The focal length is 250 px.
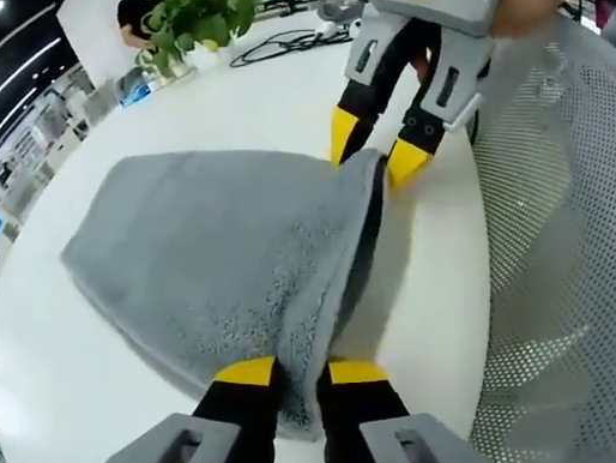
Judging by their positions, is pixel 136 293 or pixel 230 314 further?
pixel 136 293

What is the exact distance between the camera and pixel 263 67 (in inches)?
17.01

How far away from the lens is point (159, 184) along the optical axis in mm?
214

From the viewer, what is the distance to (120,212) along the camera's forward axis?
20.8 cm

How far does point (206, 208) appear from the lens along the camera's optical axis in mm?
184

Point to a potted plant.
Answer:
(194, 17)

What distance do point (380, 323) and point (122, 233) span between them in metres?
0.228

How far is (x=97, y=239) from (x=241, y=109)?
0.247 m

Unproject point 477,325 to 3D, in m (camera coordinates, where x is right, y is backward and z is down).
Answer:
(0.096, -0.113, 0.052)

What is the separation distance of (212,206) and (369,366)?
154 millimetres

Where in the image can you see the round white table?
(67, 383)

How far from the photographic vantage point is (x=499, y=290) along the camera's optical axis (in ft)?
0.388

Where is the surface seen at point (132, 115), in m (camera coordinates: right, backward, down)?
(-0.492, -0.533, -0.330)

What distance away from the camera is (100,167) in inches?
15.01

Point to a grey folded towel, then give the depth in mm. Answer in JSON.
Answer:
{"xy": [217, 258], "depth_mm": 156}

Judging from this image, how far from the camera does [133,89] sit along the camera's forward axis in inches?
24.26

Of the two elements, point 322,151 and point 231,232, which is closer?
point 231,232

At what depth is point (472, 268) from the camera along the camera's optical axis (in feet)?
0.434

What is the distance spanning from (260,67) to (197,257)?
447 mm

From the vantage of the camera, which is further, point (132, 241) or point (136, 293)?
point (132, 241)
